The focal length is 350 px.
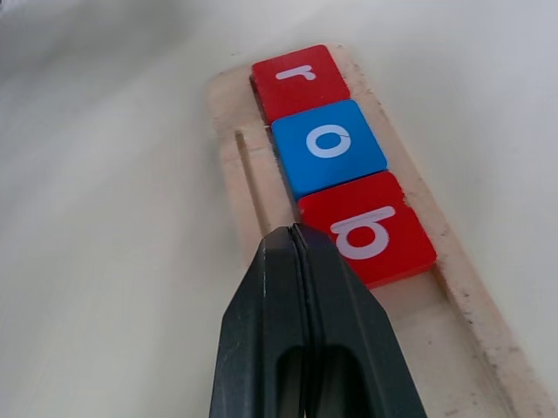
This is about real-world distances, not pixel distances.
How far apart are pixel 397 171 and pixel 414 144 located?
18 millimetres

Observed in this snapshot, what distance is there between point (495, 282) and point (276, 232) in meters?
0.068

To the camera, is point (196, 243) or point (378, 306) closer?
point (378, 306)

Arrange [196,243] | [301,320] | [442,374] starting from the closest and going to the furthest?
[301,320]
[442,374]
[196,243]

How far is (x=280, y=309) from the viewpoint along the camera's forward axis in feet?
0.200

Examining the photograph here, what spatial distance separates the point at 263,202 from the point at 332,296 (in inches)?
2.42

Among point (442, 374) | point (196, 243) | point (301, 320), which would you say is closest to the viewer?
point (301, 320)

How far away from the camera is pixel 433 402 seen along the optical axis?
0.088 metres

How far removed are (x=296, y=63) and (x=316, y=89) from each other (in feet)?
0.058

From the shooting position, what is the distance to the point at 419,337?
9.6cm

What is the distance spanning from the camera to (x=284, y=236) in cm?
8.6

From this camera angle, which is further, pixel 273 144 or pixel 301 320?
pixel 273 144

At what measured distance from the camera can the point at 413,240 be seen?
9.9cm

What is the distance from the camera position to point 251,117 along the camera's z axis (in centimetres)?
13.9

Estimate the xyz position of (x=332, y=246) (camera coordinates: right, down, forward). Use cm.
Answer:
(1.3, 0.8, 7.7)

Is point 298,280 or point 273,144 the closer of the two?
point 298,280

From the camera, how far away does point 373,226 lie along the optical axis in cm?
10.3

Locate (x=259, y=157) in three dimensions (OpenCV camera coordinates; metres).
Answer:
(-0.006, -0.019, 0.130)

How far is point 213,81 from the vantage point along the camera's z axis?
0.504 feet

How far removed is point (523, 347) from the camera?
0.296 feet

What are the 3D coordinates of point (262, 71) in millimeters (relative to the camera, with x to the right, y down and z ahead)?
(-5, -57, 142)
